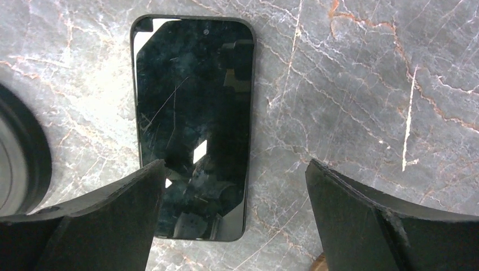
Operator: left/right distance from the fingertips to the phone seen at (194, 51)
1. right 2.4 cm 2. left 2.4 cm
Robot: 2.
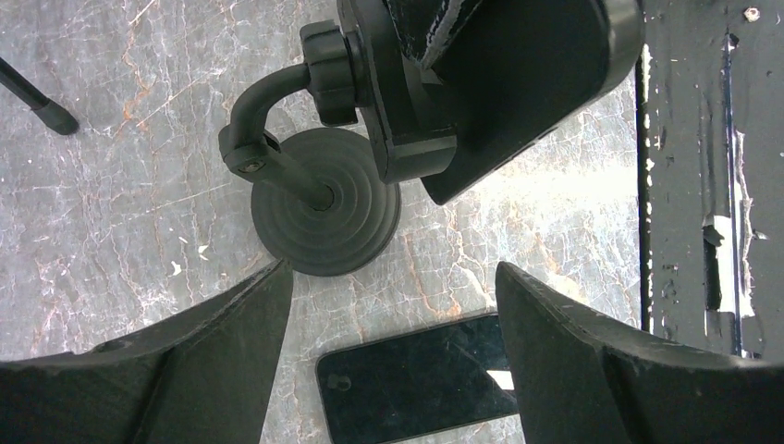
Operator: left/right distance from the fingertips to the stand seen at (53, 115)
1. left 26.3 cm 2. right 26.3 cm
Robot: 1.
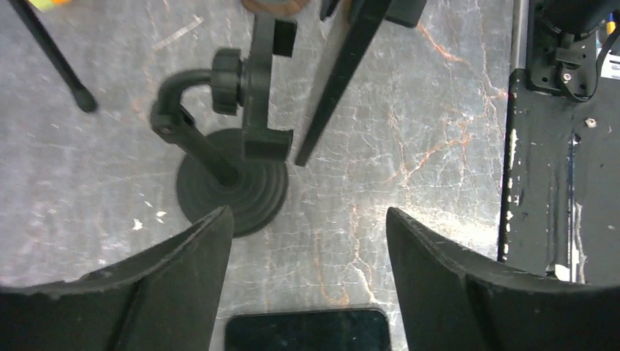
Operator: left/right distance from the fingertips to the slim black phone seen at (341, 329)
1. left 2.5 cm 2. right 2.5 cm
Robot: 2.
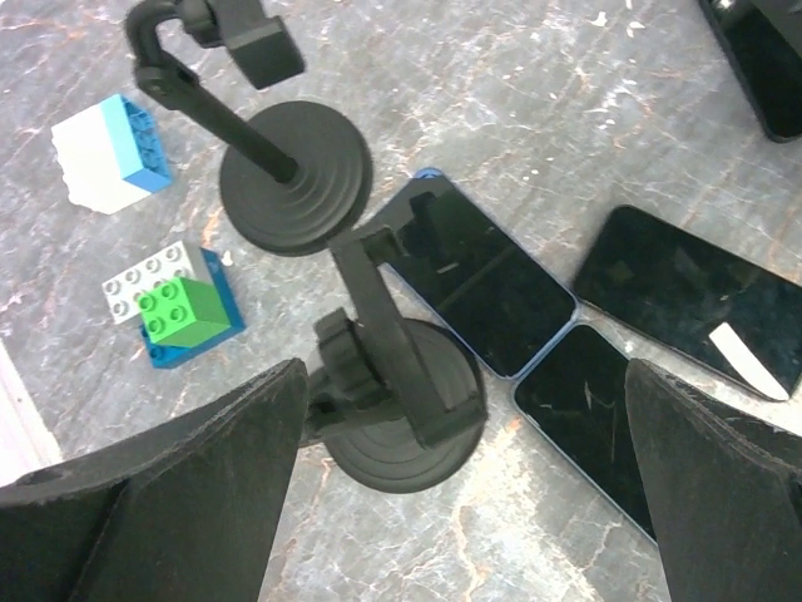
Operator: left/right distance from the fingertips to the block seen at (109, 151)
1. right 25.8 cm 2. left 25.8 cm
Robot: 2.
